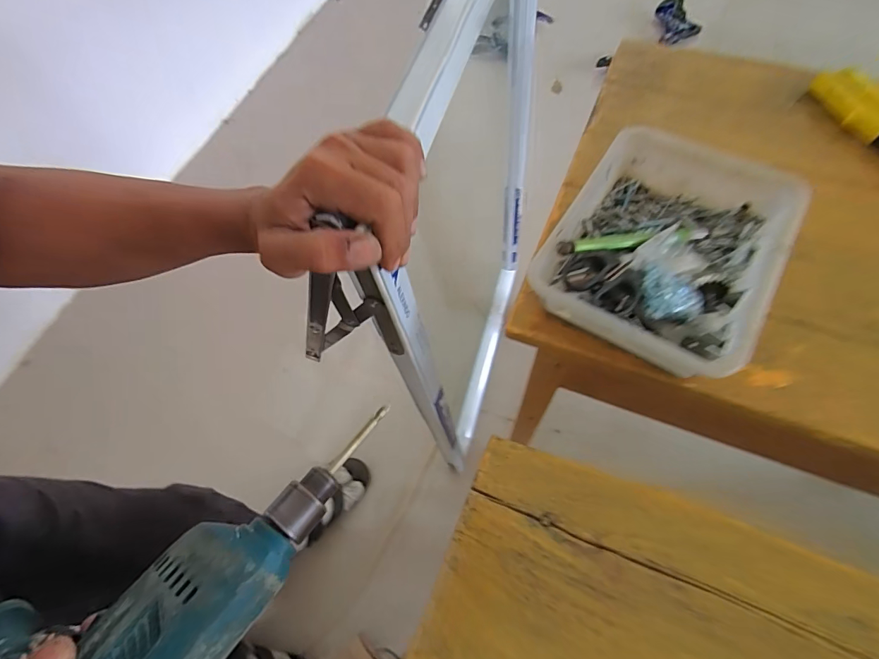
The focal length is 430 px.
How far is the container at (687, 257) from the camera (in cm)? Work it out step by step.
Edge pixels: (550, 232), (769, 312)
True span ≈ 20.7 cm
Span in the image = √((769 - 550)² + (312 - 232)²) = 233 px
Depth = focal length · true span / span in the image = 430 · 20.7 / 233 = 38.2 cm
